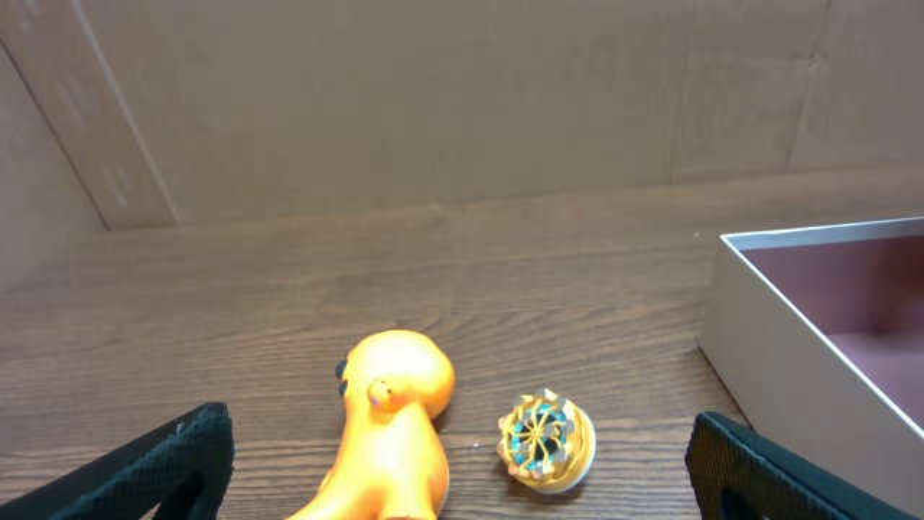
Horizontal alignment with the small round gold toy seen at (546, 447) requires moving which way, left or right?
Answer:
Looks like right.
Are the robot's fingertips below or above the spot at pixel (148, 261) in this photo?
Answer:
In the photo, the robot's fingertips are below the spot at pixel (148, 261).
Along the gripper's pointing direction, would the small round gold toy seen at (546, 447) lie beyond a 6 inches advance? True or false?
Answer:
False.
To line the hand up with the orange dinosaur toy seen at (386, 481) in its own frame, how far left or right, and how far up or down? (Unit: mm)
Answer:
Aligning the claw with the orange dinosaur toy seen at (386, 481) in the tool frame takes 33 millimeters to the left and 103 millimeters down.
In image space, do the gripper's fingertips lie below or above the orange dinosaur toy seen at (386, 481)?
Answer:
In the camera image, the gripper's fingertips are above the orange dinosaur toy seen at (386, 481).
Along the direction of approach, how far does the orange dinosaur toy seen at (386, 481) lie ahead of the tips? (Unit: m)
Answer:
I'd say 0.069 meters.
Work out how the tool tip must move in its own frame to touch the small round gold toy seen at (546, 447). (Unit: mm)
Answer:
Shift 44 millimeters to the right, 123 millimeters down and 107 millimeters forward.
